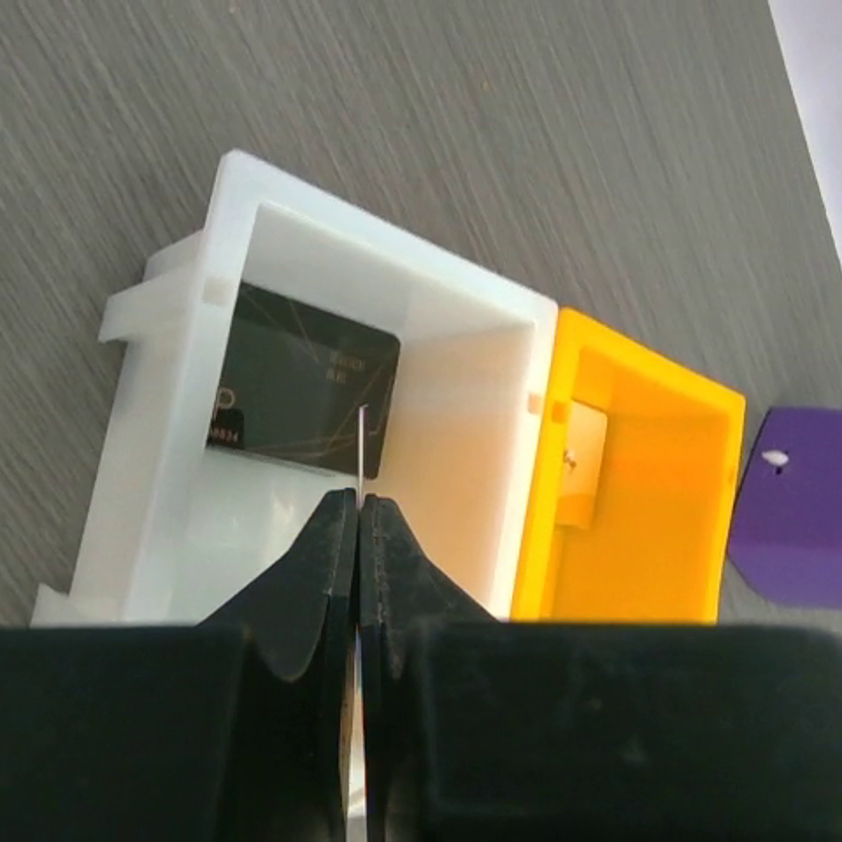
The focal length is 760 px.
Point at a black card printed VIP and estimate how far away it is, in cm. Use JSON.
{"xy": [309, 360], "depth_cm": 26.0}
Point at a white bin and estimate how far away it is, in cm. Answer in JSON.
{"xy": [211, 544], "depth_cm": 25.8}
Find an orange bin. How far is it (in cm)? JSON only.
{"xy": [644, 421], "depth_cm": 33.3}
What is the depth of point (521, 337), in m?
0.243
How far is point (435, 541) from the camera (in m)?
0.251
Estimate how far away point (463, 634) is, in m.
0.035
